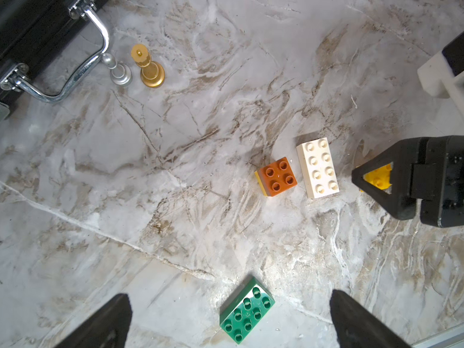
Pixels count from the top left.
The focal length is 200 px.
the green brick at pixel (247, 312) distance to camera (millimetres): 238
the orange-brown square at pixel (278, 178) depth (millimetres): 222
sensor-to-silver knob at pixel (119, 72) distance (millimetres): 240
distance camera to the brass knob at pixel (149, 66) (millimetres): 232
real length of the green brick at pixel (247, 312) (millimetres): 66
